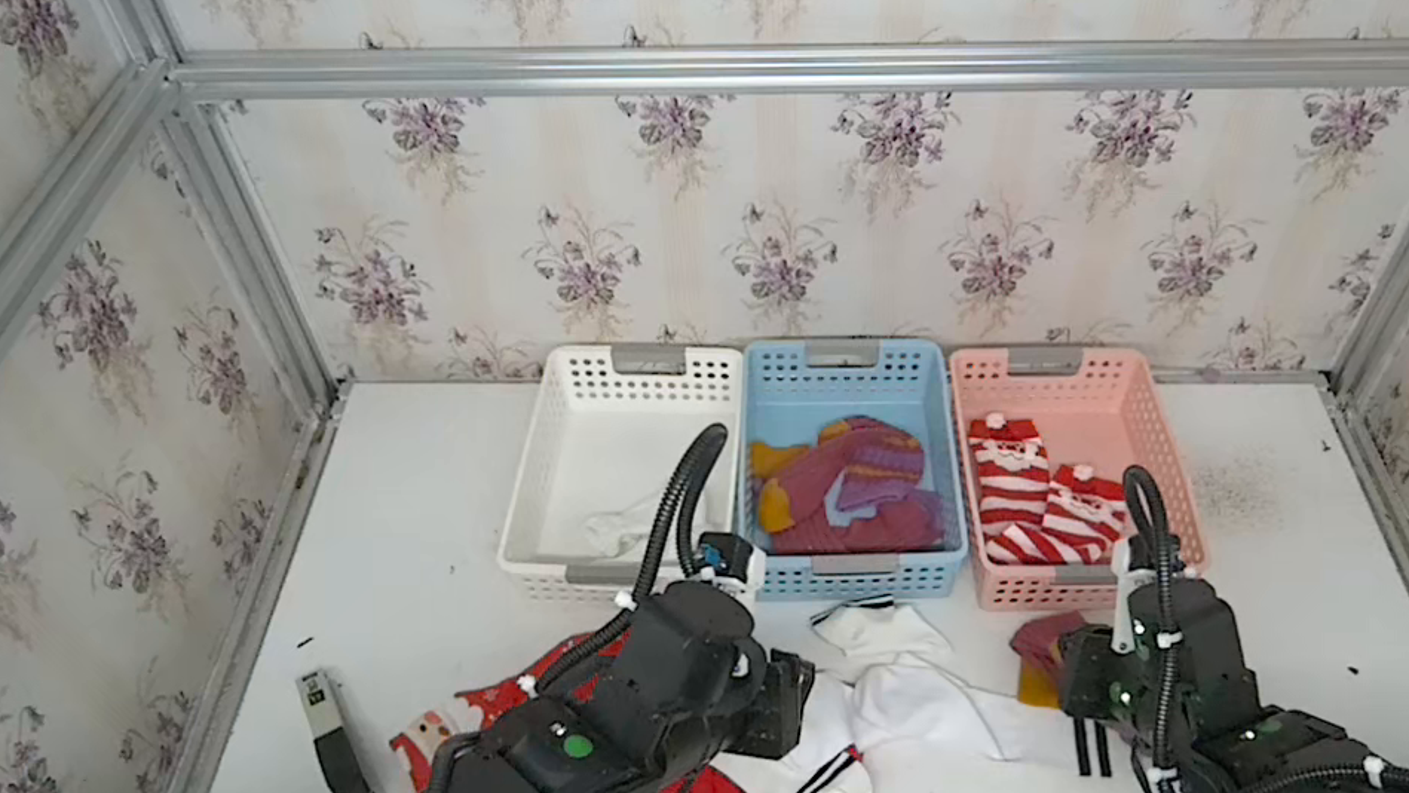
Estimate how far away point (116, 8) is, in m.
0.881
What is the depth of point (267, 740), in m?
0.937
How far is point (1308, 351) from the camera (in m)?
1.250
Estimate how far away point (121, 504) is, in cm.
91.5
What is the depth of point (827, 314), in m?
1.197
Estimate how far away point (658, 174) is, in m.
1.069
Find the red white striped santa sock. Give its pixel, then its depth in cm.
(1013, 452), 113.0 cm
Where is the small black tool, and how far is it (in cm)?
(319, 703), 92.1 cm
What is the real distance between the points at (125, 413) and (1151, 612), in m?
0.850
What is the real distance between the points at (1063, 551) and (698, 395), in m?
0.422
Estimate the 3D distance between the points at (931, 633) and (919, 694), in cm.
7.1
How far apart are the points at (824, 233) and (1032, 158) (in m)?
0.221
